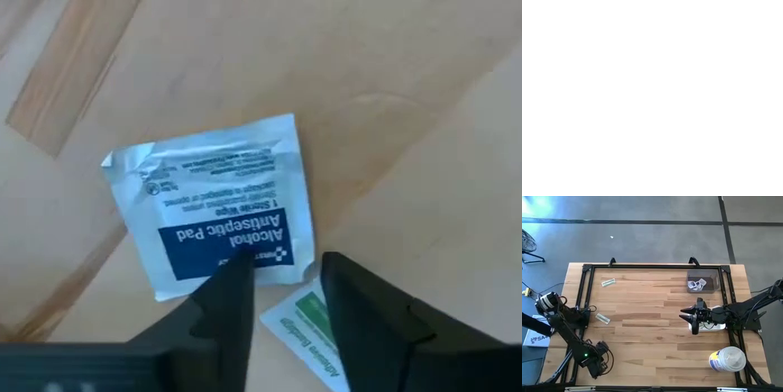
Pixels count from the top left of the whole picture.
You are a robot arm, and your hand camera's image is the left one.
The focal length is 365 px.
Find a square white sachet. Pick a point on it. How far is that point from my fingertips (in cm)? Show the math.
Where the fingertips would meet: at (295, 268), depth: about 11.0 cm
Square white sachet: at (216, 207), depth: about 10.3 cm
Ahead = object depth - fingertip depth = 10.3 - 11.0 = -0.7 cm
Right of the fingertips: about -2.3 cm
Down from the fingertips: about -1.8 cm
Distance = sqrt(ahead^2 + right^2 + down^2) = sqrt((-0.7)^2 + (-2.3)^2 + (-1.8)^2) = 3.0 cm
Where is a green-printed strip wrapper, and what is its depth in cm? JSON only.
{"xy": [295, 323], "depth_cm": 11.7}
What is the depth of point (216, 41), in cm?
8.6
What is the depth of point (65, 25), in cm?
8.7
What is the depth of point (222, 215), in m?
0.103
